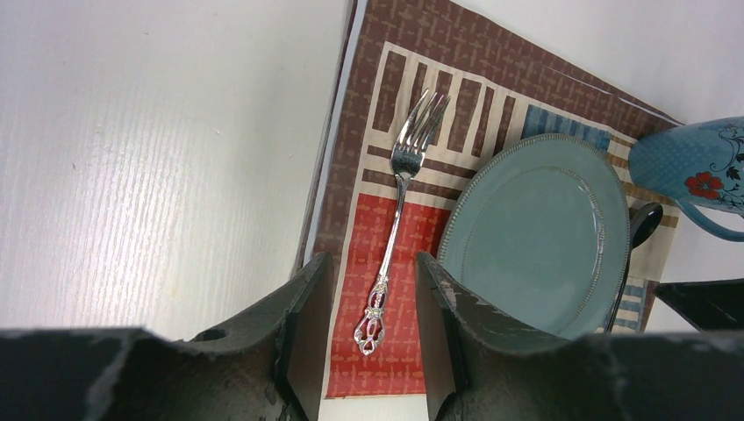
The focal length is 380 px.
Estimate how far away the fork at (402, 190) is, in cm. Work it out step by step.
True span: about 19.1 cm
Edges: (359, 347), (427, 101)
Span in the image = sqrt((427 - 359)^2 + (347 - 101)^2) = 255 px
Distance from the camera = focal length * true span / span in the image = 380 * 19.1 / 255 = 28.5 cm
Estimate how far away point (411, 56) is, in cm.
27.3
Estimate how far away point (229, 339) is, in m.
0.07
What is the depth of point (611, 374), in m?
0.03
